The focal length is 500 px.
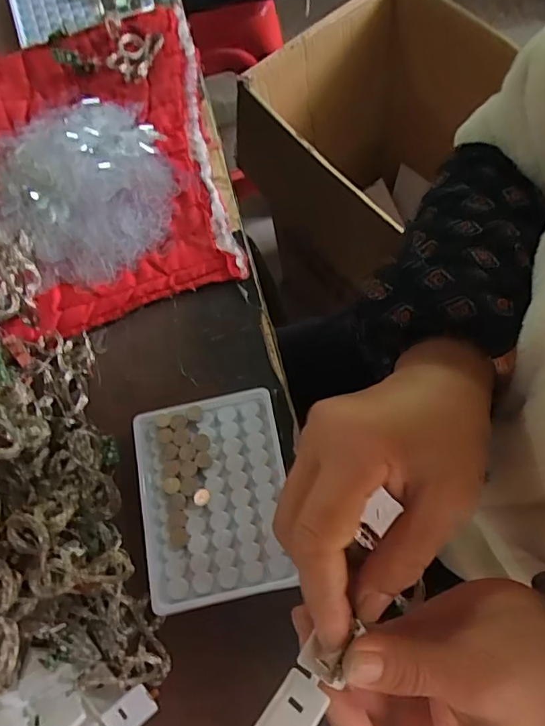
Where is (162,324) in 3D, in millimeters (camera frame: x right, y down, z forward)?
(-82, -26, 393)

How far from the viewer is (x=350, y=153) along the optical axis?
3.892ft

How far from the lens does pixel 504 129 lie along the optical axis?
0.993ft

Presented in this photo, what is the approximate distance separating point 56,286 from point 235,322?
14.3 centimetres

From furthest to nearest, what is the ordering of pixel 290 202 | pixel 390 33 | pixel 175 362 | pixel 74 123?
pixel 390 33
pixel 290 202
pixel 74 123
pixel 175 362

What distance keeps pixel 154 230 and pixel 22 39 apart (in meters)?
0.28

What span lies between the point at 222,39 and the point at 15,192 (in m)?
0.70

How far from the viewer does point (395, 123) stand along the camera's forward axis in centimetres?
121.2

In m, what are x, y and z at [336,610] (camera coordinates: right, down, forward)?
(0.024, 0.092, 0.176)

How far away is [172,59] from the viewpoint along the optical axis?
49.8 cm

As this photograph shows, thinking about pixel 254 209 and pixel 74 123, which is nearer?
pixel 74 123

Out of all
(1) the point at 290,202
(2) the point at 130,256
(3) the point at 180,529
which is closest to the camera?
(3) the point at 180,529

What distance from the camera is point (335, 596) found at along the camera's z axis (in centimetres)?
17.6

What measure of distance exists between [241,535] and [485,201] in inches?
9.57

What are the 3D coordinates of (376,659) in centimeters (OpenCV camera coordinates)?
(3.9, 11.3, 17.7)

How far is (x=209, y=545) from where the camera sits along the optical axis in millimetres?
309

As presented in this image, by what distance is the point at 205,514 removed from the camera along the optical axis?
12.47 inches

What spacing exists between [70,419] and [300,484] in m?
0.21

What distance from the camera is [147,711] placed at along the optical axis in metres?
0.28

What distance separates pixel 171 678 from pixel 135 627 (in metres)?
0.04

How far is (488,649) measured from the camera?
183 mm

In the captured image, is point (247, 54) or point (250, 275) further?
point (247, 54)

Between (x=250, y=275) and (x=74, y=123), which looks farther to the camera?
(x=74, y=123)
